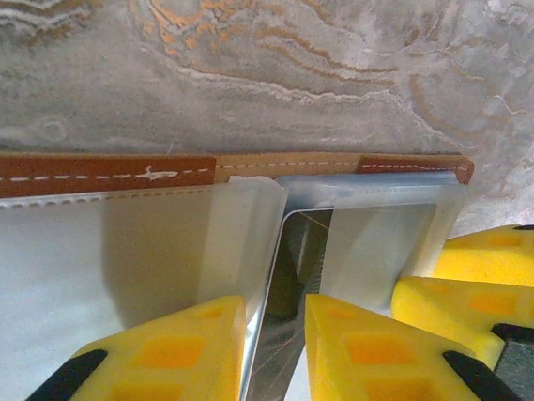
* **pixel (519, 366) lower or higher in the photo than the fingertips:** lower
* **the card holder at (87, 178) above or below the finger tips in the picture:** above
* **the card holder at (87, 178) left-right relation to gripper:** left
